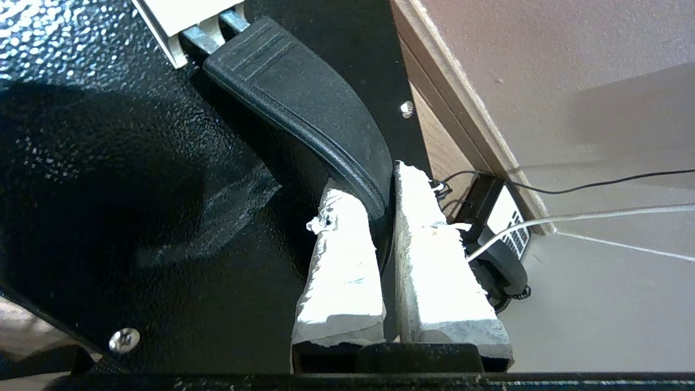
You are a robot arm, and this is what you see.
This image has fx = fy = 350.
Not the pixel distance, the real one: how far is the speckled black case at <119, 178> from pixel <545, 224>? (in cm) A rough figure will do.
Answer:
72 centimetres
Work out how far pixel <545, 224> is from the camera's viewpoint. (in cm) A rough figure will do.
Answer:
67 centimetres
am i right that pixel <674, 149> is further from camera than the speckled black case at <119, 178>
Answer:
yes
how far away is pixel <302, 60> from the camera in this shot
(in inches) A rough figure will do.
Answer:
5 inches
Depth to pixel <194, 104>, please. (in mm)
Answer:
122 millimetres
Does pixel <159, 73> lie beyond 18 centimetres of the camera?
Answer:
no
